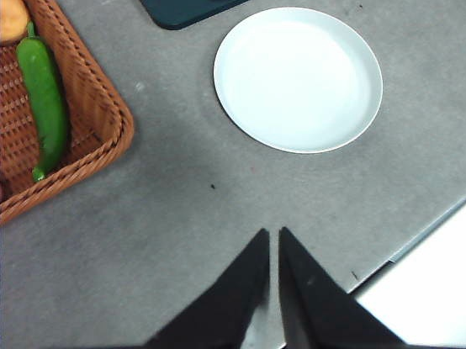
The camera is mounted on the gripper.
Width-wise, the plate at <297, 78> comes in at 18.7 cm.
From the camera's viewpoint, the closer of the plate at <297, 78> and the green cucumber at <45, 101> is the green cucumber.
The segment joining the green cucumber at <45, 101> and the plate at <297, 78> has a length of 25.1 cm.
